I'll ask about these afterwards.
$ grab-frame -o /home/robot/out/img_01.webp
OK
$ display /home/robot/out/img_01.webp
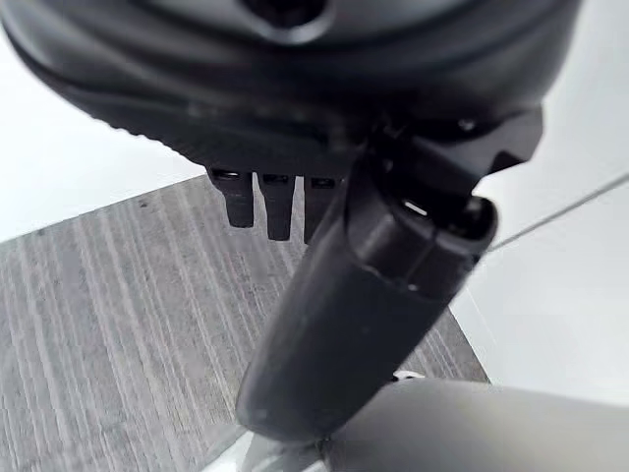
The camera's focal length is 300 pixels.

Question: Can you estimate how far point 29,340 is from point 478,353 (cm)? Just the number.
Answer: 89.9

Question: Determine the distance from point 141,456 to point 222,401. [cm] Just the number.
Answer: 16.2

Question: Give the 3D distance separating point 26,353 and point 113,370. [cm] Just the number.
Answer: 17.4

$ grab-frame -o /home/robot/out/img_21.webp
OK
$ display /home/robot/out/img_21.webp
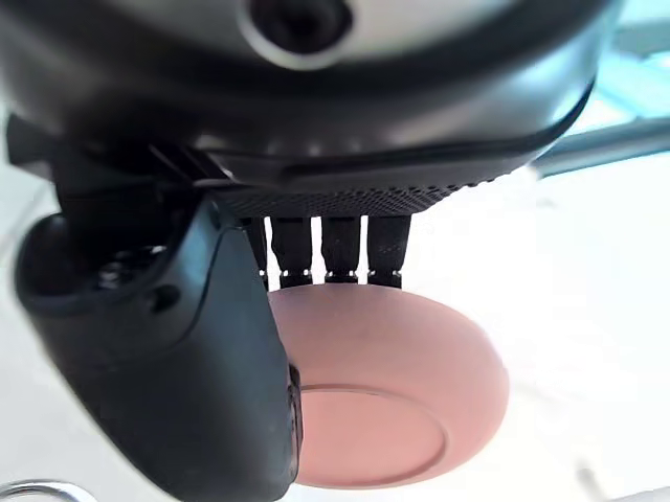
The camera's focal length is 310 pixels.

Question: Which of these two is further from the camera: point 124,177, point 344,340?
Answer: point 344,340

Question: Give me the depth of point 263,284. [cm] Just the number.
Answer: 7.8

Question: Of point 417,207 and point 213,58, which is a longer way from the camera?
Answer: point 417,207

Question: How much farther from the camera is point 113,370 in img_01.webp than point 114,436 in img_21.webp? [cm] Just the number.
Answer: 51.5

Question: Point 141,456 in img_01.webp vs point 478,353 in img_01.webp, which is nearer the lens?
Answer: point 141,456 in img_01.webp

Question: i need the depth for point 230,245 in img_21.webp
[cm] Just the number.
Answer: 6.3

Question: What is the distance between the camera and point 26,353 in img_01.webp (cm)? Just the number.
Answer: 56.9

